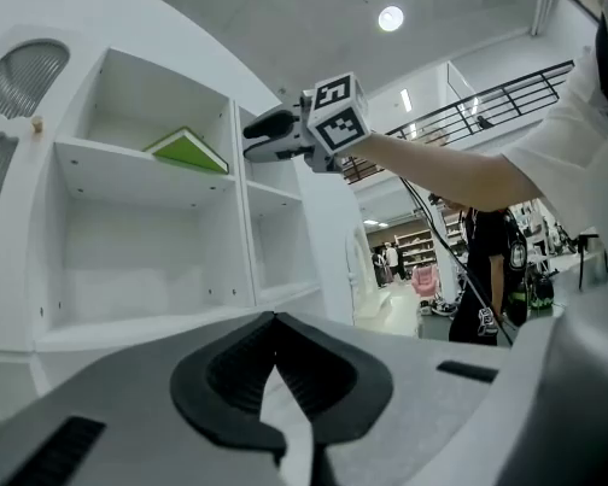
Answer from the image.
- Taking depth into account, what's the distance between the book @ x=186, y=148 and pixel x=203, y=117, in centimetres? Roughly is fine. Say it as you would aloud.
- thirty-five centimetres
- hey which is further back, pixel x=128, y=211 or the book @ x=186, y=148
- pixel x=128, y=211
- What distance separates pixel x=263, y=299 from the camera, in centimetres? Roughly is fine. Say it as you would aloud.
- forty-two centimetres
